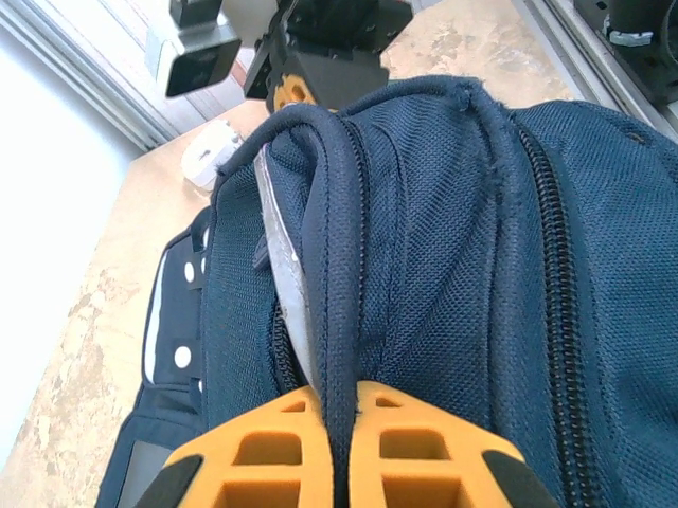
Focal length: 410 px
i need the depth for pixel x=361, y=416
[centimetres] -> 7.4
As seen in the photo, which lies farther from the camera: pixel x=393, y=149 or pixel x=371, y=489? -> pixel x=393, y=149
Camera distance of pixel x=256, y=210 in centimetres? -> 12.6
